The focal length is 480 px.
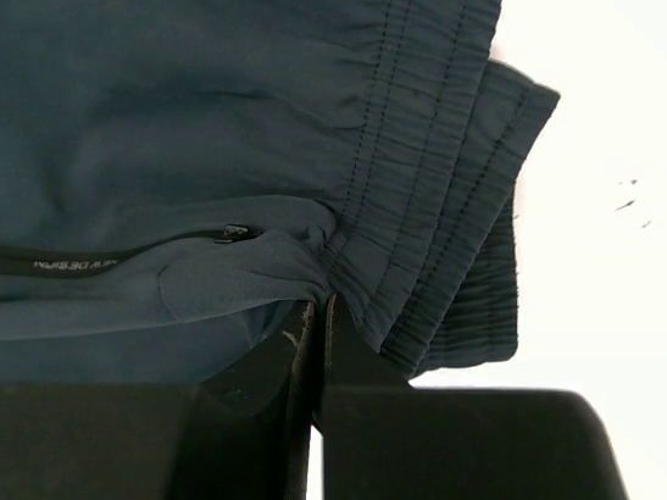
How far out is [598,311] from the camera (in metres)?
0.235

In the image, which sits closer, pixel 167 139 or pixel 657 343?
pixel 167 139

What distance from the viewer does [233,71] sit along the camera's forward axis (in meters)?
0.183

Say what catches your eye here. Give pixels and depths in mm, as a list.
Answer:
- gathered waistband (429, 135): 180 mm
- shorts (185, 99): 187 mm

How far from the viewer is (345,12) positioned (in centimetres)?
18.0

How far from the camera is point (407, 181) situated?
18.2 cm

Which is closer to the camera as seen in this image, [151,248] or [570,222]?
[151,248]

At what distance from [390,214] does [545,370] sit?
12.5 cm

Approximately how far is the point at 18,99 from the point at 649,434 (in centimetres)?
33.2

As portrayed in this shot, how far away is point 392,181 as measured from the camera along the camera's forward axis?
0.183 meters

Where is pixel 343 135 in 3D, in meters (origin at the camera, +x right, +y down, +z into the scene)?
(0.004, -0.044, 0.184)

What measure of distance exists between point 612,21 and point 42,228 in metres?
0.265

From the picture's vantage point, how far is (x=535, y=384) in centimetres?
23.9

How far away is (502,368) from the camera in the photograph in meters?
0.237

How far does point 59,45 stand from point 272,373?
0.170 metres

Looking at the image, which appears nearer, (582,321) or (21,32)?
(21,32)

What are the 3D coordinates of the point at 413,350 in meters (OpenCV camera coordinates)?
(0.032, 0.039, 0.188)

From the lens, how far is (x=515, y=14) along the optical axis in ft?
0.701
